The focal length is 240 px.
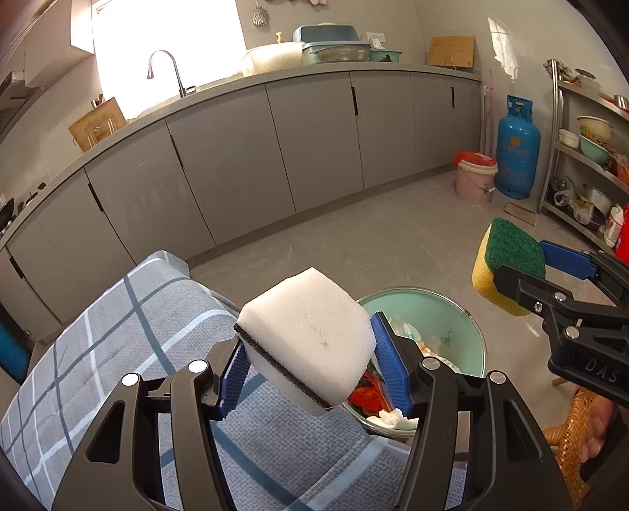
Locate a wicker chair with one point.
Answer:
(569, 444)

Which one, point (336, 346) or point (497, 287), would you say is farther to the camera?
point (497, 287)

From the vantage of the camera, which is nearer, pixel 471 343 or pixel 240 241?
pixel 471 343

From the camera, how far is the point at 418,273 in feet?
2.904

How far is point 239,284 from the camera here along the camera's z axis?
1.012 metres

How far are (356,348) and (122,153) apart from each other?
1.082m

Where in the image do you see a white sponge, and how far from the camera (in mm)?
(309, 337), 91 mm

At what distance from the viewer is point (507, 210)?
3.508 feet

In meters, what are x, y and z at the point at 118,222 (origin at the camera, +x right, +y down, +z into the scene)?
(-0.861, -0.161, 0.825)

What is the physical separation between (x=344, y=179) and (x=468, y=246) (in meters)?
0.701

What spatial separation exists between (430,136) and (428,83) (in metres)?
0.351

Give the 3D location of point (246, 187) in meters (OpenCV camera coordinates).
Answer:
(-0.291, -0.314, 1.025)

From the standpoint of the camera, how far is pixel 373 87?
3.143 feet

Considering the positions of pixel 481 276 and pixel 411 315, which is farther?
pixel 411 315

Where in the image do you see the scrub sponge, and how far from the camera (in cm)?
(508, 259), 11.7 cm

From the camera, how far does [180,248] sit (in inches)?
40.87

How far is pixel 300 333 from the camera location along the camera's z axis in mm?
91

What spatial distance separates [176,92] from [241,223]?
906 millimetres

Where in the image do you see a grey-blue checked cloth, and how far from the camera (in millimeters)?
(130, 337), 230 millimeters

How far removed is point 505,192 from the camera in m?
1.185

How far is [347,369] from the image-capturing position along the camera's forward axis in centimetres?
8.6
